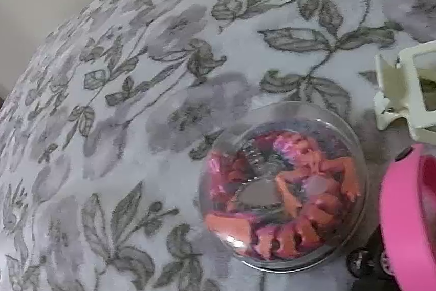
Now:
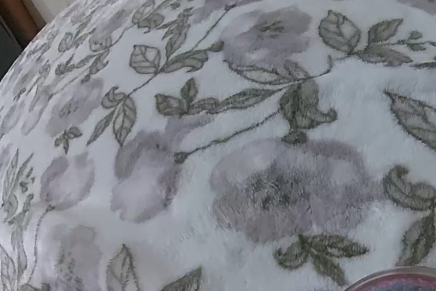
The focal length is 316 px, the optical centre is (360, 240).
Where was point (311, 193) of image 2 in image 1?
[211, 109]
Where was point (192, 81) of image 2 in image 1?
[128, 78]
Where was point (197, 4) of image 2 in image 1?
[125, 30]
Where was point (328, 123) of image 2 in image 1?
[221, 65]
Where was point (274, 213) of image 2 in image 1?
[188, 130]
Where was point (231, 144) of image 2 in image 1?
[157, 103]
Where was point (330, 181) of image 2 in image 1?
[224, 97]
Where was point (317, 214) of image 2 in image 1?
[216, 120]
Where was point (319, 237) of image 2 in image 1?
[218, 132]
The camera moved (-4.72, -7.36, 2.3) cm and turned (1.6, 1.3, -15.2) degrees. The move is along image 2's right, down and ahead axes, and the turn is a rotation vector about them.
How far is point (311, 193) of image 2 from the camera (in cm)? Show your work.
In image 1: (211, 109)
Lens distortion: too large to triangulate
Estimated depth: about 13.7 cm
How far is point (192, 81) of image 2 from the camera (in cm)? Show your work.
In image 1: (128, 78)
Lens distortion: too large to triangulate
Estimated depth: about 15.5 cm
